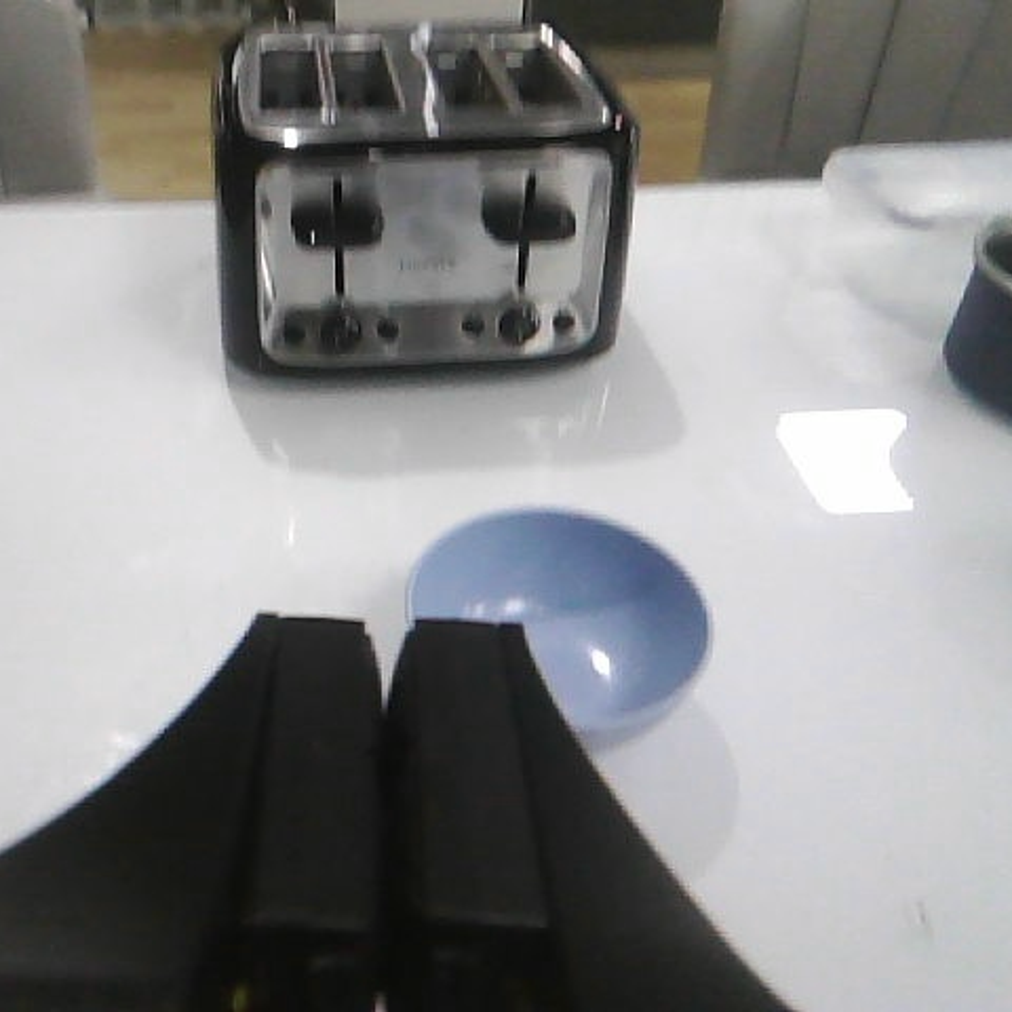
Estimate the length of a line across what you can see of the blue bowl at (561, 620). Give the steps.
True size ≈ 12.9 cm
Edge pixels: (454, 527), (687, 687)
Size in the image = √((687 - 454)² + (687 - 527)²) = 283 px
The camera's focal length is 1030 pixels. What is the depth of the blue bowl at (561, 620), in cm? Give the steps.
Depth = focal length · true size / size in the image = 1030 · 12.9 / 283 = 47.0 cm
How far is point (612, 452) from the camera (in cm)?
63.0
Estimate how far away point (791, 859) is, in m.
0.424
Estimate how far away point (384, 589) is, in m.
0.539
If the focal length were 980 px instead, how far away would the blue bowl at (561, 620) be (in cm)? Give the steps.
Depth = focal length · true size / size in the image = 980 · 12.9 / 283 = 44.7 cm
